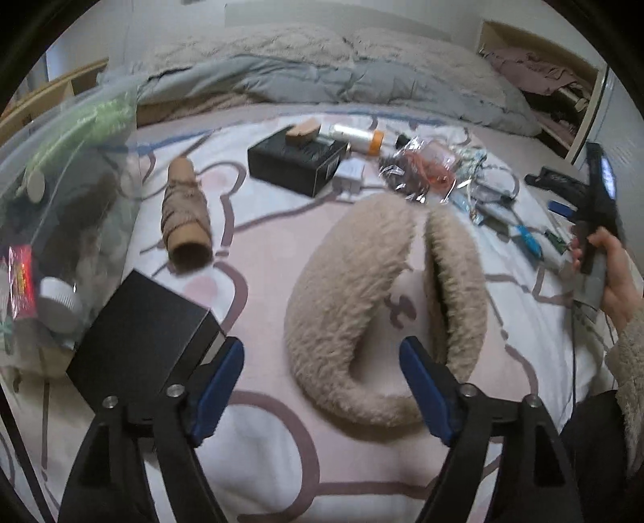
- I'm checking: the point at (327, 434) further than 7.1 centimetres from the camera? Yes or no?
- Yes
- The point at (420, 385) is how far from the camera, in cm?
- 8.6 centimetres
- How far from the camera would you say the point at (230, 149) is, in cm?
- 34.8 centimetres
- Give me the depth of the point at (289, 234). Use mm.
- 251 millimetres
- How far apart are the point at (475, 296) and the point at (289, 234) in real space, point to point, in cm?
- 18.7 centimetres
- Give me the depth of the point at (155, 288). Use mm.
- 155 millimetres
